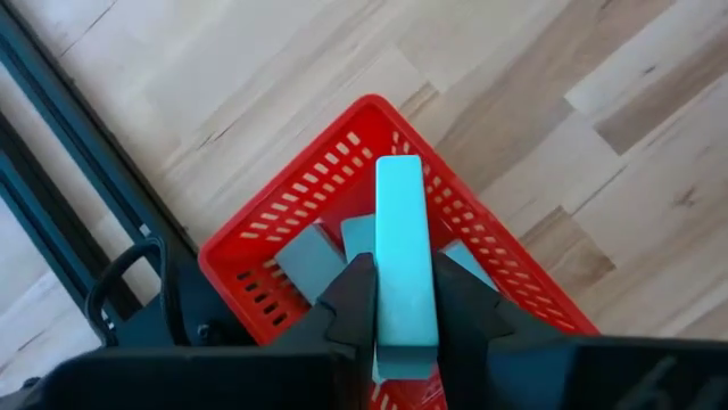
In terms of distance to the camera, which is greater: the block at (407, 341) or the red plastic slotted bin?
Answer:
the red plastic slotted bin
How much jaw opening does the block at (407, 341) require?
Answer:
about 1.4 centimeters
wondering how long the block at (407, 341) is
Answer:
about 6.1 centimeters
